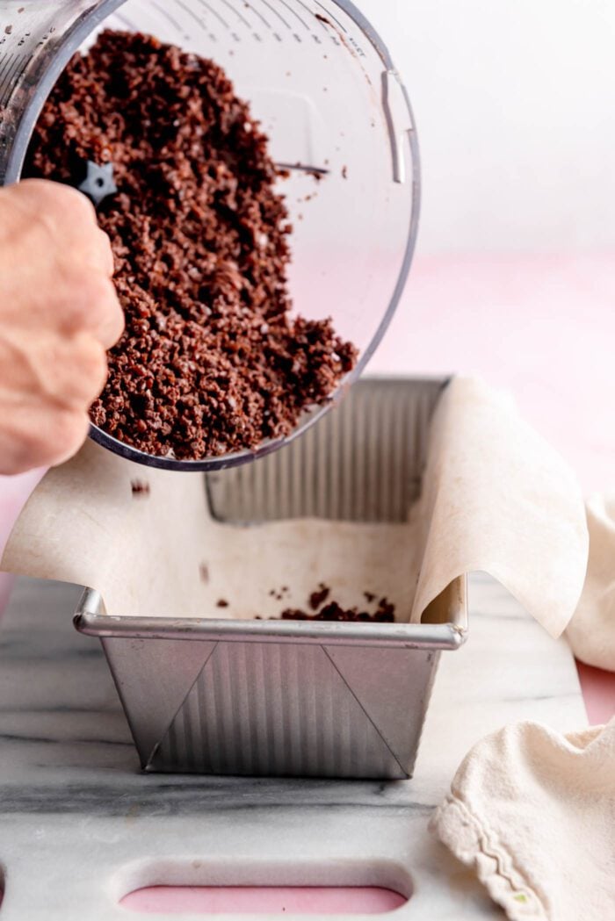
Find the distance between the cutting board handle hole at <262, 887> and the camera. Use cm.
59 cm.
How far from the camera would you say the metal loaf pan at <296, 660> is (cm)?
59 cm.
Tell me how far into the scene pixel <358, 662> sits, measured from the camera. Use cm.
58 cm.
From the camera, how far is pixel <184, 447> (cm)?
63 cm.
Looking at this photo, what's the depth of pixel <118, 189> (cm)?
66 cm.
